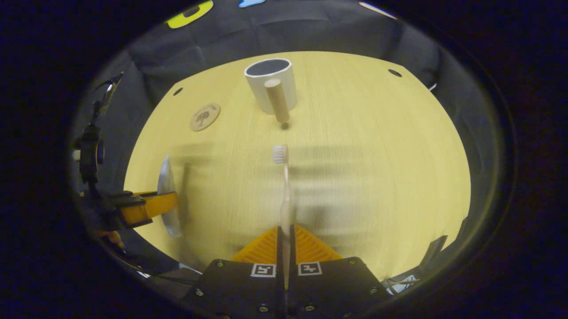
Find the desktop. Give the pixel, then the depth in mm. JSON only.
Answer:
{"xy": [377, 177], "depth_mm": 181}

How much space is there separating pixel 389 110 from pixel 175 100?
0.673 meters

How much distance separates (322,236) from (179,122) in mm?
443

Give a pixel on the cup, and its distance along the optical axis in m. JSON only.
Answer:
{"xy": [270, 84], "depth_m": 0.153}

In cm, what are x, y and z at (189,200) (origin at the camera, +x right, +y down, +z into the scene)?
(-17.4, 7.8, 21.1)

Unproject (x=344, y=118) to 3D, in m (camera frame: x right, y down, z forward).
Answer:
(0.106, -0.091, 0.230)

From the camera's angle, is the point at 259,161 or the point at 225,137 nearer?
the point at 259,161

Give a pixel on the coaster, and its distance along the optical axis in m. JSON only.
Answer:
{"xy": [205, 117], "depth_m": 0.285}

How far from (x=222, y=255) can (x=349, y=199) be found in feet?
0.719

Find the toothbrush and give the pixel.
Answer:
(285,195)

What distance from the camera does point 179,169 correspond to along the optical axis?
24.1 centimetres

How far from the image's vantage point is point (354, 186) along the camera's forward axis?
7.22 inches

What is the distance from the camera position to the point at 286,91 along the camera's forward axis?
0.208 meters

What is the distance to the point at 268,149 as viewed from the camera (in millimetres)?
228

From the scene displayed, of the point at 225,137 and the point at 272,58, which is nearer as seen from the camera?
the point at 225,137

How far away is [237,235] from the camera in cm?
17.9

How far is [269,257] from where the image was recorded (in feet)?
0.277

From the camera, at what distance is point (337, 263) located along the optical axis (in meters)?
0.066

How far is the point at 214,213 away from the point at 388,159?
295 millimetres

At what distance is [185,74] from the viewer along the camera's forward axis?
51.3cm

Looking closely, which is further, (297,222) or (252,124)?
(252,124)

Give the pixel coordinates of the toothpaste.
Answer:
(166, 177)
